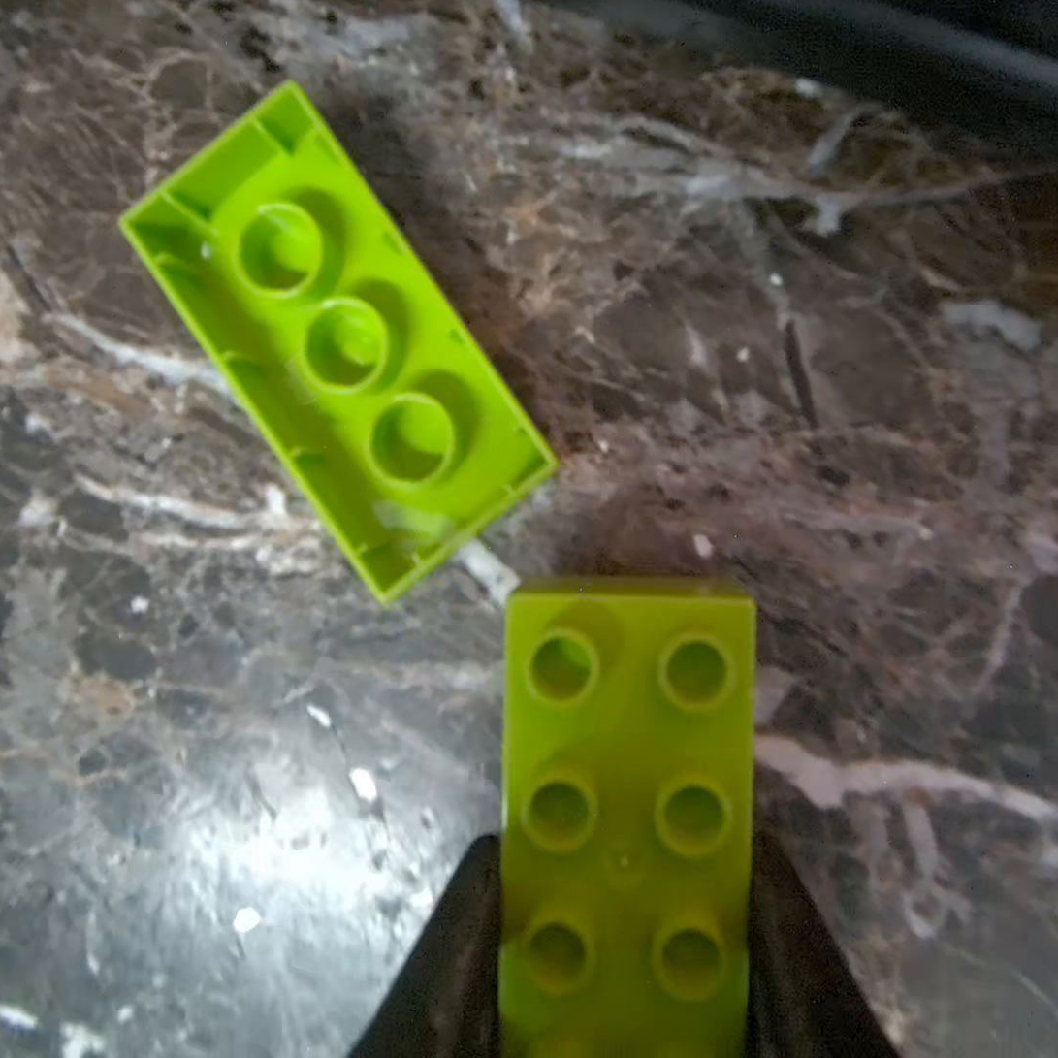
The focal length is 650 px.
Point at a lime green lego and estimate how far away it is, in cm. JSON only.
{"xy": [277, 255], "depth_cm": 9.9}
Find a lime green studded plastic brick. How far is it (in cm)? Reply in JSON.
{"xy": [626, 785], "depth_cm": 8.0}
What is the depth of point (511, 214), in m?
0.11
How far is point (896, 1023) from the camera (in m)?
0.11
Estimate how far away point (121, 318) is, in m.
0.11
